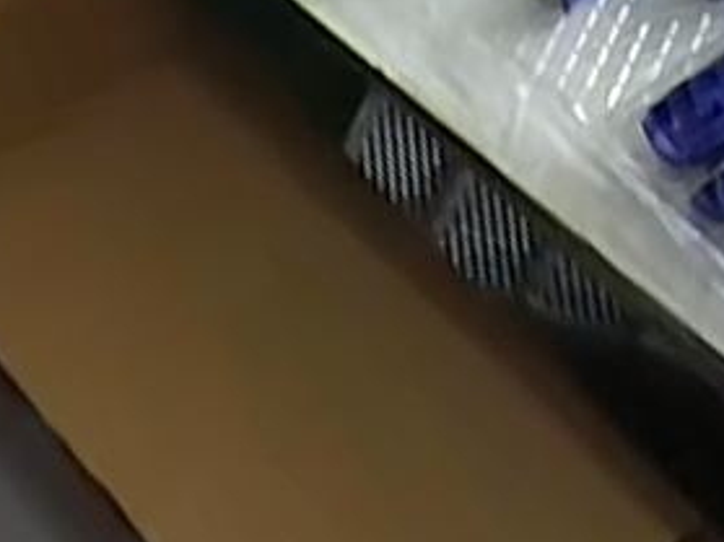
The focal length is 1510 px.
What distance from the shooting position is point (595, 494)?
0.629 m

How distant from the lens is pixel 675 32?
1.903 ft

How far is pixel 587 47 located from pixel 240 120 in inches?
9.09

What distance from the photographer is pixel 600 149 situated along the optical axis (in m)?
0.538

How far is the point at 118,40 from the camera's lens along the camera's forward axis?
0.765m

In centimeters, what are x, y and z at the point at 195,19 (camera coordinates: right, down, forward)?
(-7.8, -12.2, 76.3)

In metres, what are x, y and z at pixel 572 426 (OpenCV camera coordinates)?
(0.090, 0.067, 0.642)

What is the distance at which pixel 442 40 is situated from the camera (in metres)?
0.584

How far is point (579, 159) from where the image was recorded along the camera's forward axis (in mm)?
534

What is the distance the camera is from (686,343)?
0.520m

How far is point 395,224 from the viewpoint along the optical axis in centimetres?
71.4

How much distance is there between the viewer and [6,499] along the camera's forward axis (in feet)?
2.452

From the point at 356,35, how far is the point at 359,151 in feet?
0.491

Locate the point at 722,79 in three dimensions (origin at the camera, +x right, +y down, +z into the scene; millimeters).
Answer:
(132, -71, 545)
